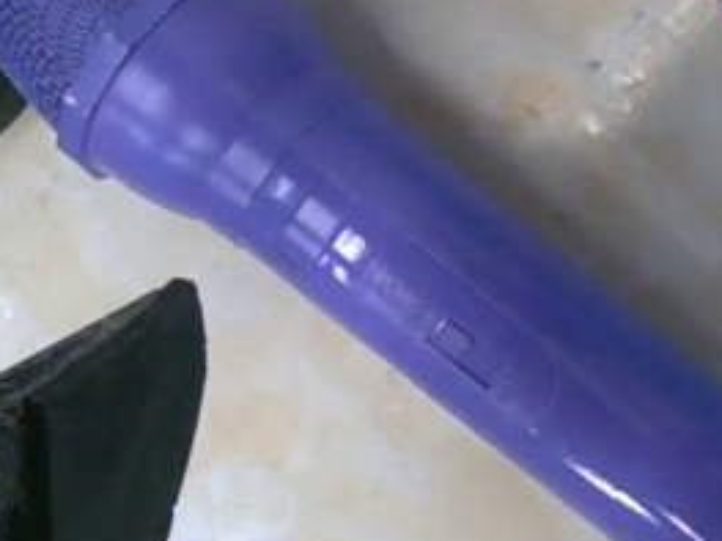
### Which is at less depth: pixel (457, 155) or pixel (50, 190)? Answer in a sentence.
Pixel (457, 155) sits closer.

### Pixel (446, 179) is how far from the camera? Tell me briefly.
20.7 centimetres or so.

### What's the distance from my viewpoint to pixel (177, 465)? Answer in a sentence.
Its depth is about 14.8 centimetres.

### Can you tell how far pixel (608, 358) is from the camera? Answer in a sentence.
It's about 19.7 centimetres away.

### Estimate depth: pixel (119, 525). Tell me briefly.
Looks like 12.9 centimetres.

